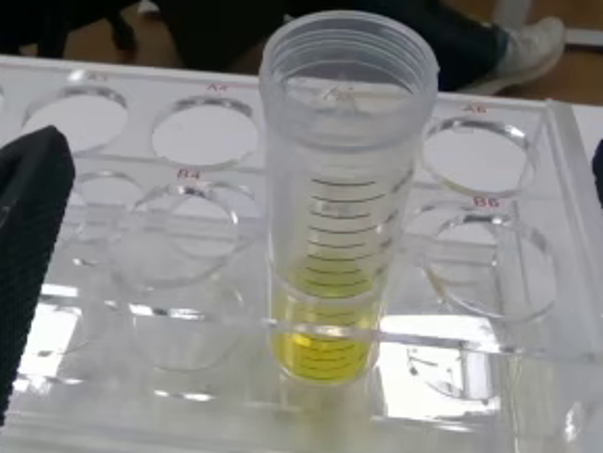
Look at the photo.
The distance between the lens and the yellow tube seen at (341,197) is 13 cm.
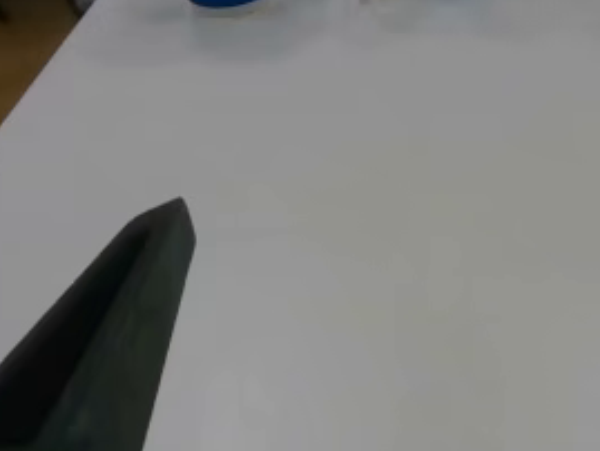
The distance between the lens and the surface at (371,126) is 40 cm.
